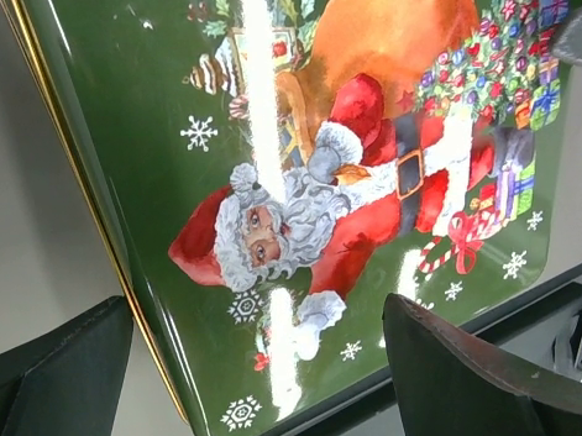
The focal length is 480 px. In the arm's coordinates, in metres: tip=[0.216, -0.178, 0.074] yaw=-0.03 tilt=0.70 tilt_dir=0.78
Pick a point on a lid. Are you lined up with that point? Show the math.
Lid: pixel (309, 132)
Spot straight below the gripper: (228, 283)
Offset right in the image ~ 0.031 m
Offset up in the image ~ 0.048 m
Image right, in the arm's axes = (cos(yaw), sin(yaw)) = (cos(-0.03), sin(-0.03)) = (1.000, -0.030)
Image up, in the arm's axes = (-sin(yaw), cos(yaw)) = (0.030, 1.000)
Move = offset right * image right + offset up * image up = 0.031 * (1.000, -0.030) + 0.048 * (0.030, 1.000) = (0.032, 0.047) m
Goal = tip + move = (0.216, -0.178) + (0.032, 0.047) = (0.248, -0.131) m
Length of the move = sqrt(0.032**2 + 0.047**2) = 0.057 m
Lined up (within 0.02 m)? 0.057 >= 0.02, so no
